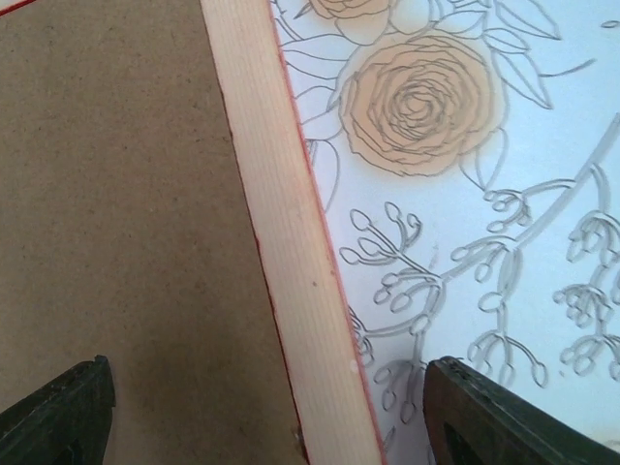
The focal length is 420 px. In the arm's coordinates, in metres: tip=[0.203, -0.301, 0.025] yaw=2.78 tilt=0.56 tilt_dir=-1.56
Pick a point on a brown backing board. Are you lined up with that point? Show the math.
Brown backing board: at (49, 234)
Going straight down, the gripper lands at: (285, 359)
Error right in the image ≈ -0.075 m
Error up in the image ≈ 0.037 m
Image right, in the arm's axes = (cos(yaw), sin(yaw)) = (cos(2.78), sin(2.78)) = (-0.935, 0.354)
Image up, in the arm's axes = (-sin(yaw), cos(yaw)) = (-0.354, -0.935)
Move = error right · image right + error up · image up = -0.075 · (-0.935, 0.354) + 0.037 · (-0.354, -0.935) = (0.057, -0.061) m
Goal = tip + move = (0.203, -0.301) + (0.057, -0.061) = (0.260, -0.362) m
Distance to move = √(0.057² + (-0.061)²) = 0.083 m
Lined up (within 0.02 m)? 0.083 ≥ 0.02, so no
